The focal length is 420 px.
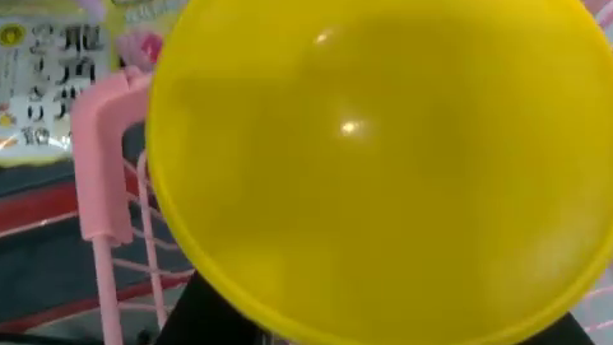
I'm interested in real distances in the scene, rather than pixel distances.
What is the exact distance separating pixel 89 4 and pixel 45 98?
0.416 ft

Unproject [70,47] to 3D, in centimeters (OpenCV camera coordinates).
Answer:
(-24.8, -13.1, 44.8)

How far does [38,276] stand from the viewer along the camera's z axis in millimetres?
793

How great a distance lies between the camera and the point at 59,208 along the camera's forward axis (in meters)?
0.448

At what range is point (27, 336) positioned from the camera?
80.2 cm

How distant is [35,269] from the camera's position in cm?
79.6

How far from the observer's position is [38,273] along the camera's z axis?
0.795 metres

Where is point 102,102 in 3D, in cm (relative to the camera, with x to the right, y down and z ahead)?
(-10.1, -3.4, 20.9)

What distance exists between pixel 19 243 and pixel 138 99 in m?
0.789

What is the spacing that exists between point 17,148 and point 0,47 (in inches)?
4.32

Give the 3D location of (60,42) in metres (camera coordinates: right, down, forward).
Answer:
(-0.259, -0.136, 0.448)

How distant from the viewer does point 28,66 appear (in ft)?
1.425

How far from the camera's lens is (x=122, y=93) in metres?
0.212

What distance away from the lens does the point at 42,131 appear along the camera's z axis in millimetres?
419

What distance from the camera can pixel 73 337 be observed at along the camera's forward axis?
0.818 m
